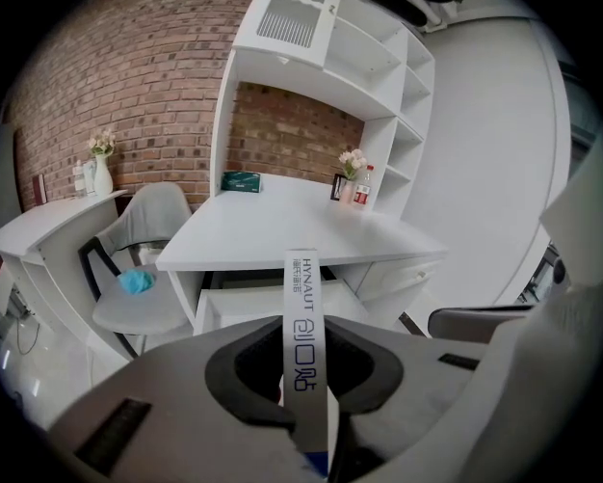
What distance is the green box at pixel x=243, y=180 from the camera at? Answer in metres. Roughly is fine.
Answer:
0.55 m
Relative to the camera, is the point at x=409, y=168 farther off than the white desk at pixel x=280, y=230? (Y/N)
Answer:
Y
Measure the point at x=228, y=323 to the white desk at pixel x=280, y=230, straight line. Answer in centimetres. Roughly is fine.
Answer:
24 cm
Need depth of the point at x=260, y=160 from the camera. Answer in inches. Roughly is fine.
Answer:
27 in
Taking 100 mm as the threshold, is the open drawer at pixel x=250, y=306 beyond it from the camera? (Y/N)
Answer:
Y
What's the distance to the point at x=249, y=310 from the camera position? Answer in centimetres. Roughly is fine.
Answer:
31 cm
